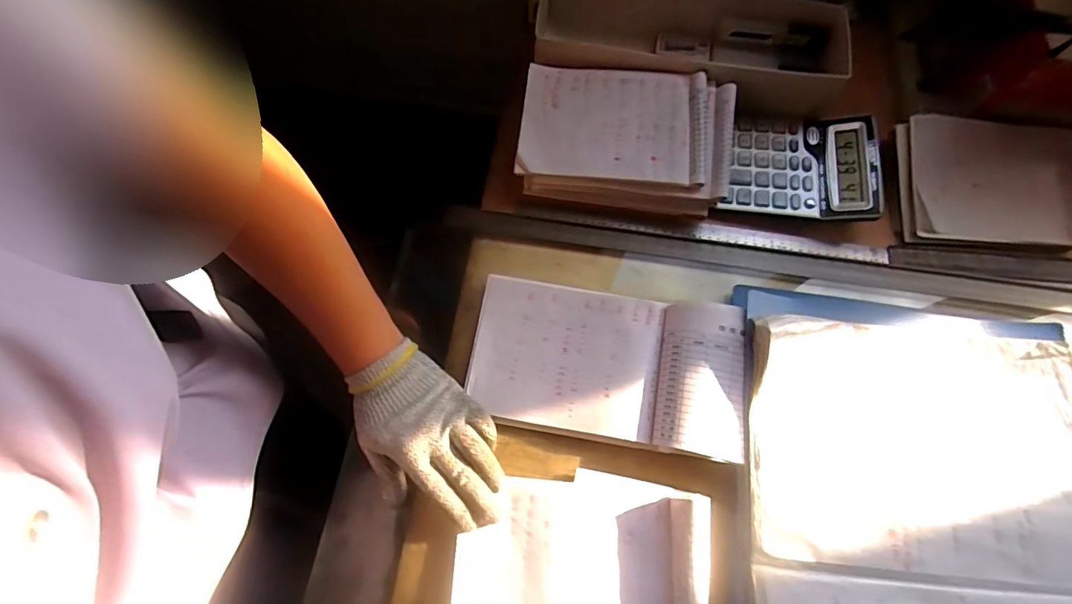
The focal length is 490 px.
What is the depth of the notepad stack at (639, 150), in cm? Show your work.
Edges: (517, 143), (733, 143)
Physical size ≈ 23.8 cm
Size in pixels = 733 - 517 = 216 px
Depth = focal length · physical size / size in pixels = 490 · 23.8 / 216 = 54.0 cm
